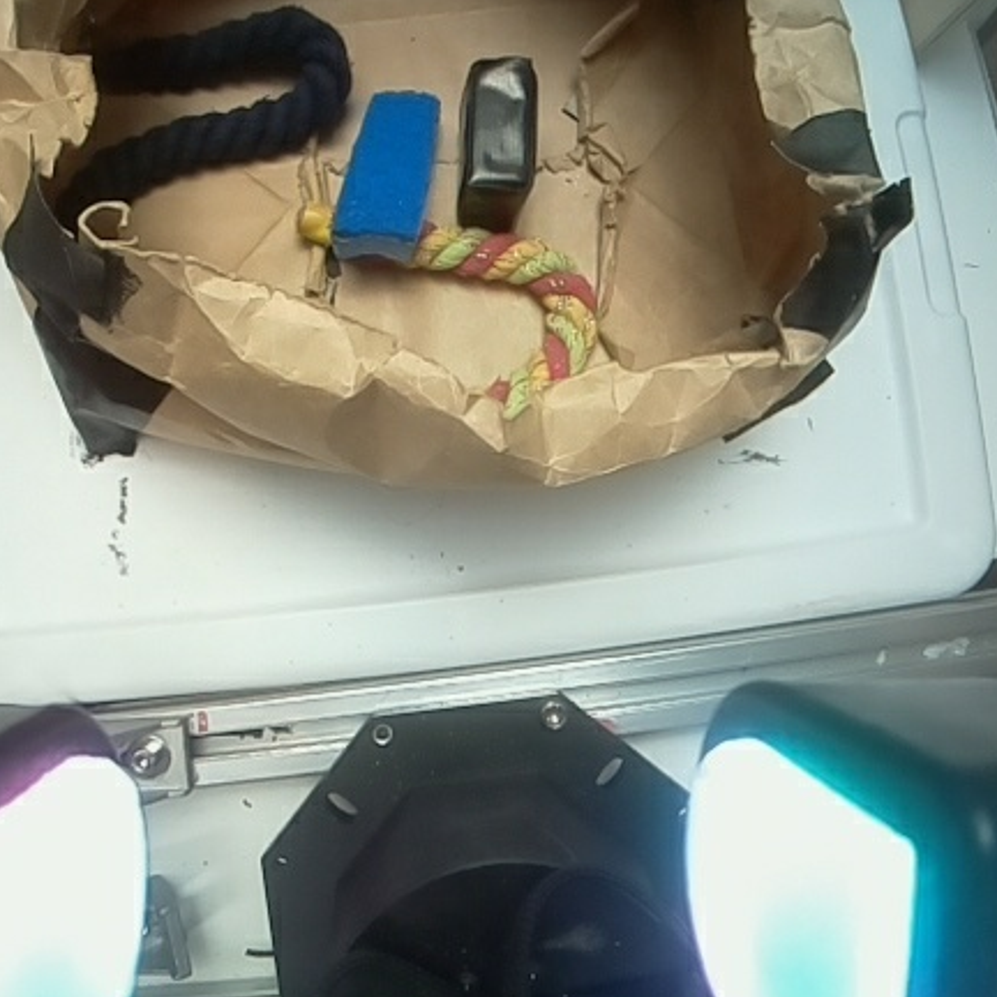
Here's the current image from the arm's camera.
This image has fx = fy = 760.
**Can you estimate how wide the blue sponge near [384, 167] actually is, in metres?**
about 0.03m

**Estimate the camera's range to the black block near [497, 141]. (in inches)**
about 10in

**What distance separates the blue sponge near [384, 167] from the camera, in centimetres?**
about 26cm

